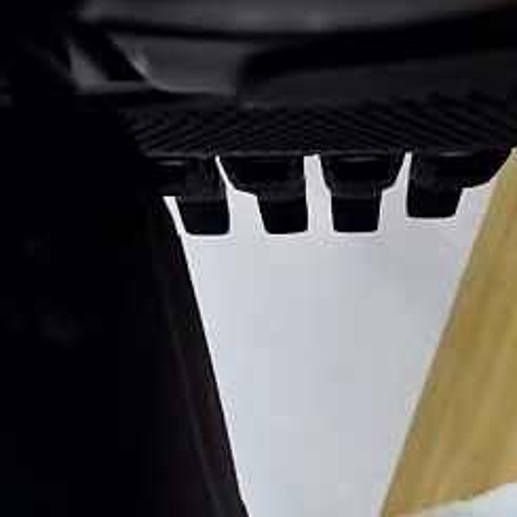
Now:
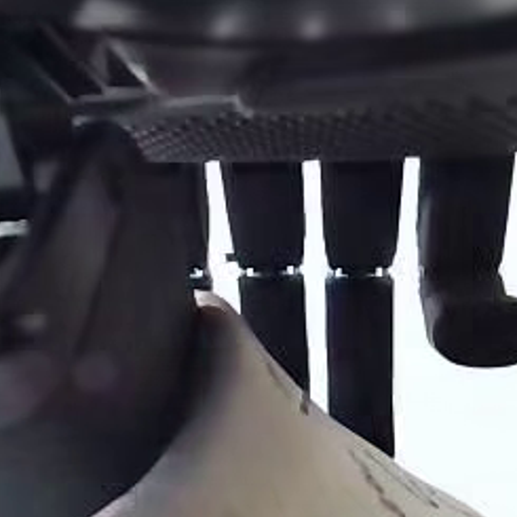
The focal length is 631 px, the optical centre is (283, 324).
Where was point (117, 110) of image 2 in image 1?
on the gripper
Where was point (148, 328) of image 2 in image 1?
moved
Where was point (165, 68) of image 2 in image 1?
on the gripper
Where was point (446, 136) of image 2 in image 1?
on the gripper
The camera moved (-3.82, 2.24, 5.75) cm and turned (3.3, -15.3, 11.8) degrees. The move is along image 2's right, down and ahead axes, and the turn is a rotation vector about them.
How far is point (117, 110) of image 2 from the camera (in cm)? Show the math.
In image 1: it moves with the camera, so can't triangulate
Estimated depth ≈ 6.1 cm
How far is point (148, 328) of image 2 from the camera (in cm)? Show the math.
In image 1: it moved, so can't triangulate
Estimated depth ≈ 6.4 cm
